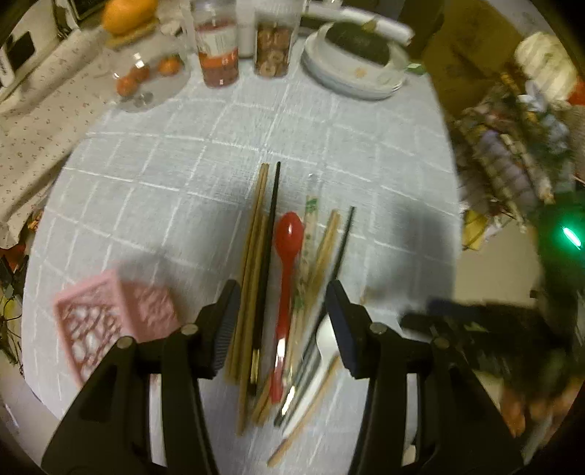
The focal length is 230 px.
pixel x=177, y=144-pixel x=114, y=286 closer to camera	Pixel x=114, y=286.
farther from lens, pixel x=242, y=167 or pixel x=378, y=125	Pixel x=378, y=125.
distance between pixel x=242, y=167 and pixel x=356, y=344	215 mm.
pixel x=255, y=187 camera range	234 mm.
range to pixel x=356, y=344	69 mm.
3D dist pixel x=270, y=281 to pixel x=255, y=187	99 mm.
